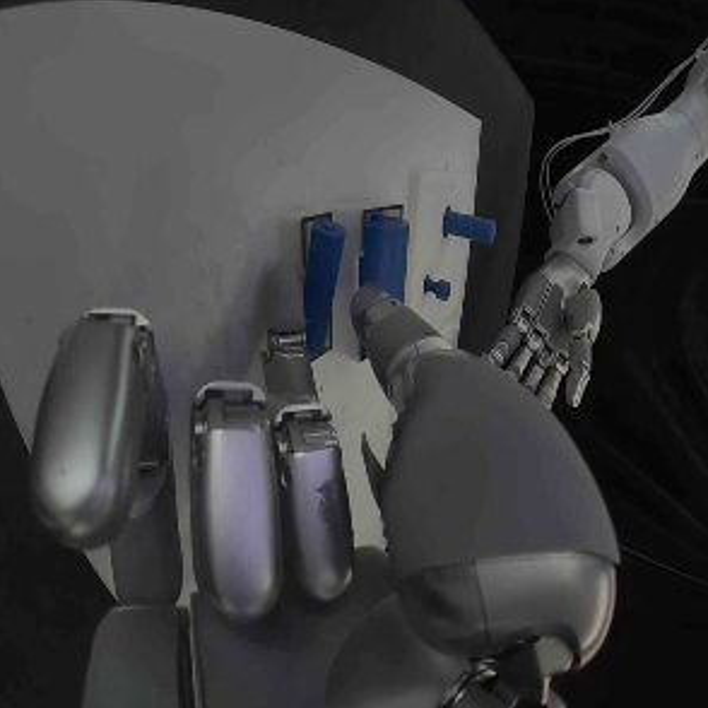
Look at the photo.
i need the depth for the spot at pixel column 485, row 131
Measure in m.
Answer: 0.324
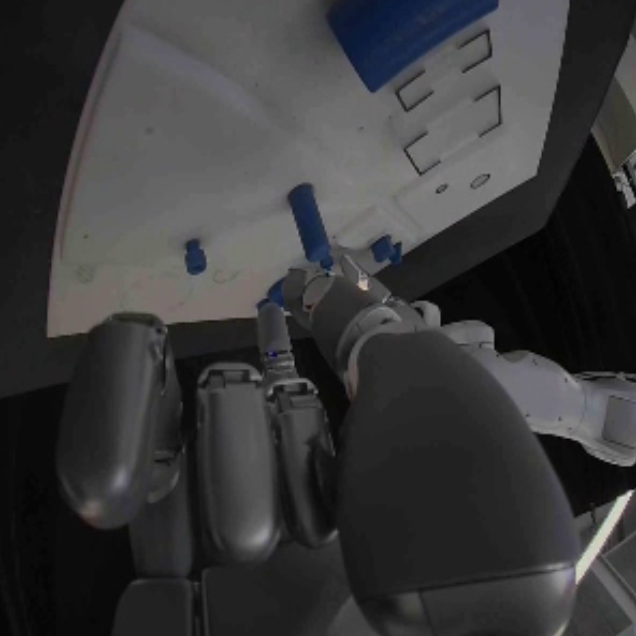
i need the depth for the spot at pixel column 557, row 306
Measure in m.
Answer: 1.146
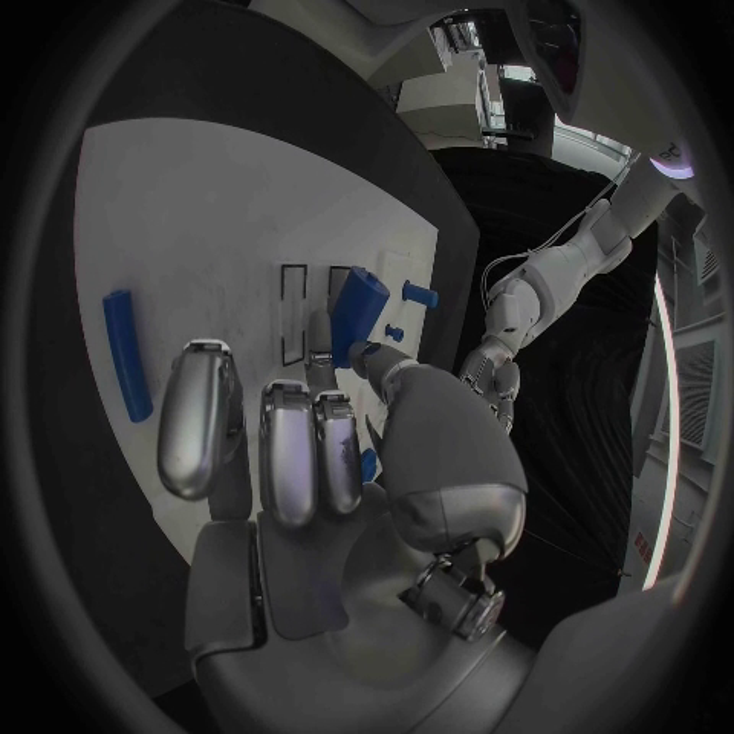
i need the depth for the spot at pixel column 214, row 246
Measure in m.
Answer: 0.089
